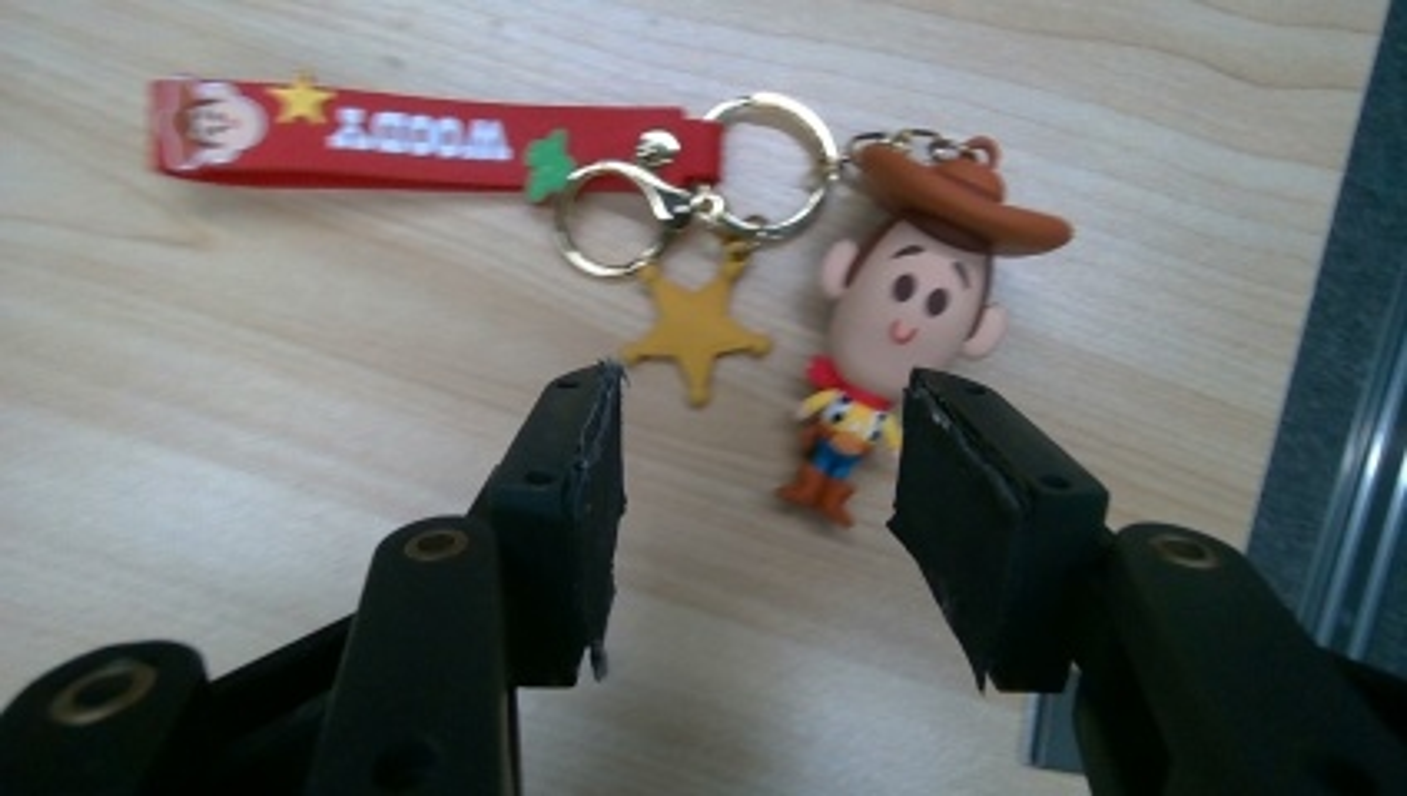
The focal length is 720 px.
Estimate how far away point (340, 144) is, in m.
0.138
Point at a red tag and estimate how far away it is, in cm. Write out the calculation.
Position in the image: (300, 134)
Edges: (155, 125), (718, 155)
Size in pixels = √((718 - 155)² + (155 - 125)²) = 564 px
True size ≈ 10.6 cm
Depth = focal length · true size / size in pixels = 720 · 10.6 / 564 = 13.5 cm
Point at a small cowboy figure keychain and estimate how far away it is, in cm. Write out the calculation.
Position in the image: (917, 320)
Edges: (803, 420), (993, 144)
Size in pixels = √((993 - 803)² + (420 - 144)²) = 335 px
True size ≈ 6.4 cm
Depth = focal length · true size / size in pixels = 720 · 6.4 / 335 = 13.8 cm
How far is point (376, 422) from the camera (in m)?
0.146
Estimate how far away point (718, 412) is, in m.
0.150
